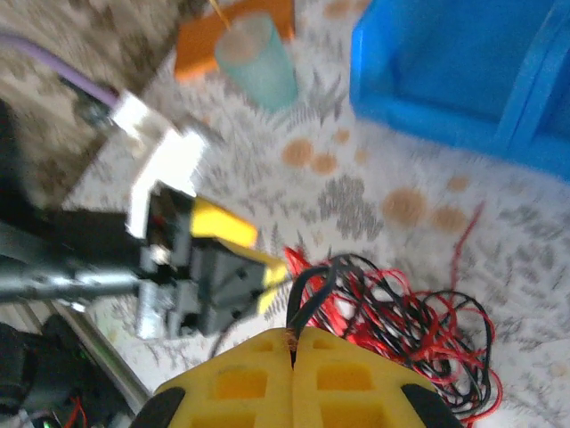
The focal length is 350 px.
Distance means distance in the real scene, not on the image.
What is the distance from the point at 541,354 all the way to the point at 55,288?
0.336m

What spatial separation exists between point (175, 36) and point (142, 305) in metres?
0.658

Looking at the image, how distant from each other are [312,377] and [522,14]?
45.9 centimetres

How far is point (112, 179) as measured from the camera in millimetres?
554

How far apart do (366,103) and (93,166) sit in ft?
1.568

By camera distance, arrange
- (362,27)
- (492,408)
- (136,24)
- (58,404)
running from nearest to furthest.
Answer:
(492,408)
(362,27)
(58,404)
(136,24)

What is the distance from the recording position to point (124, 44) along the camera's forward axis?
0.626m

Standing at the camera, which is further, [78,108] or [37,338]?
[78,108]

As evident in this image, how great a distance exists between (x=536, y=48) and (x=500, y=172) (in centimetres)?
11.8

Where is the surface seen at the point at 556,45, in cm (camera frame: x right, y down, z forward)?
(17.8, -11.2, 22.8)

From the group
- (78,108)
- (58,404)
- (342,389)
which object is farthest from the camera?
(78,108)

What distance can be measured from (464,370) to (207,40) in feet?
1.866

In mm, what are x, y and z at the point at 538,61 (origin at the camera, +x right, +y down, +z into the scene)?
(170, -103, 233)

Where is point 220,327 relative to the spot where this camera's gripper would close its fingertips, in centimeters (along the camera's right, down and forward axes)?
(-4.3, 3.5, 12.3)

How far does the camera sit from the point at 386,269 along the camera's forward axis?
33.0cm

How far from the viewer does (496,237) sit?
30.2 cm

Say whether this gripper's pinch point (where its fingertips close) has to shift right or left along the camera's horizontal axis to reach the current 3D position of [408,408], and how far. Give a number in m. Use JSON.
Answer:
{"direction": "right", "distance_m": 0.019}

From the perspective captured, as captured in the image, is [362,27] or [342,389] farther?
[362,27]

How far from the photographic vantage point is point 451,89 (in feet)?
1.210

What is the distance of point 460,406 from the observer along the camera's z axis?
0.862 ft

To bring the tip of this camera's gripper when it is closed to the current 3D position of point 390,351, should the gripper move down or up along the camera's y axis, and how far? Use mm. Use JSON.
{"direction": "down", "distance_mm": 82}

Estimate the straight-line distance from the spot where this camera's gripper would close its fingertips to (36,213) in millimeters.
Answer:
149

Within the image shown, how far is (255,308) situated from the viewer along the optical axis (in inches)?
8.81

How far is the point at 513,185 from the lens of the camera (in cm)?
31.2

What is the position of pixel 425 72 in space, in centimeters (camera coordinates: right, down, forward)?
(15.5, -15.9, 38.9)

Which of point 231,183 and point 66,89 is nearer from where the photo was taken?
point 231,183

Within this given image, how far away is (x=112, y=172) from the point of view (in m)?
0.561
